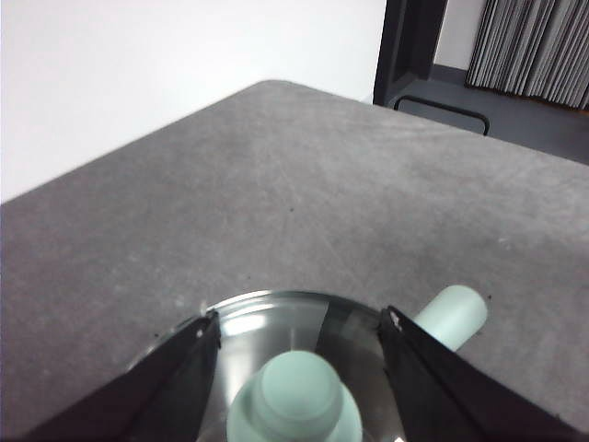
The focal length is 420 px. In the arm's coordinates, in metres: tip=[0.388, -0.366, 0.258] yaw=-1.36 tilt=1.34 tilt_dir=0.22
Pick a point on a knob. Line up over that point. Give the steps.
Knob: pixel (294, 401)
Spot straight below the gripper: (305, 394)
Offset right in the image ≈ -0.004 m
Offset up in the image ≈ -0.002 m
Image right, in the arm's axes = (cos(yaw), sin(yaw)) = (cos(-1.36), sin(-1.36)) = (0.209, -0.978)
Image up, in the arm's axes = (-sin(yaw), cos(yaw)) = (0.978, 0.209)
Move = offset right × image right + offset up × image up = -0.004 × (0.209, -0.978) + (-0.002) × (0.978, 0.209) = (-0.003, 0.003) m
Target = tip + move = (0.388, -0.366) + (-0.003, 0.003) = (0.385, -0.363) m
Length of the move = √((-0.003)² + 0.003²) = 0.004 m
Lined up before the move (within 0.02 m)? 0.004 < 0.02, so yes
